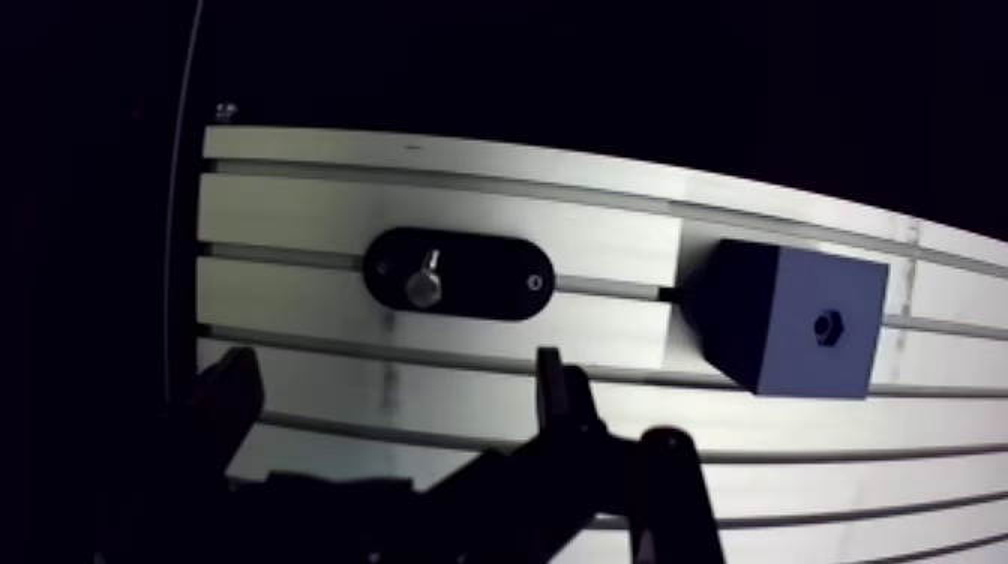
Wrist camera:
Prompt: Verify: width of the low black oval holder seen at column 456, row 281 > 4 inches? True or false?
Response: False

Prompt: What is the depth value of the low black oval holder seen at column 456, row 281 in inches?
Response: 12.0 inches or so.

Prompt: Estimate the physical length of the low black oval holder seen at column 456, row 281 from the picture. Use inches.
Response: Best guess, 4.1 inches.

